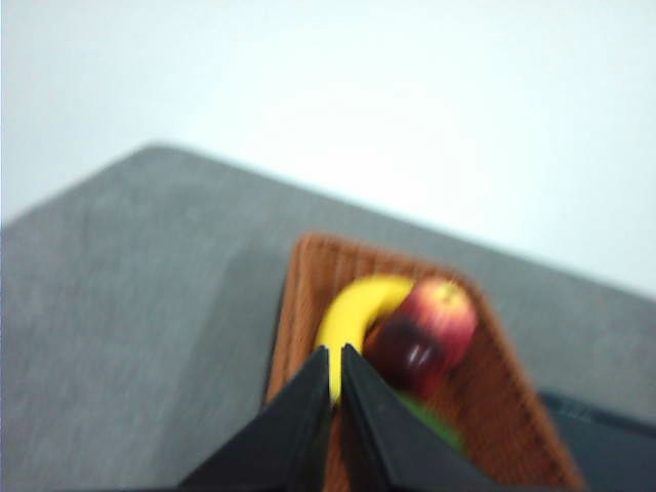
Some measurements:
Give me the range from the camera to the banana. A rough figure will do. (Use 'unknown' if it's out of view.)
38 cm
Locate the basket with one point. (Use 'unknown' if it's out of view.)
(298, 309)
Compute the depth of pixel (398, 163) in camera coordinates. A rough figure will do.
74 cm
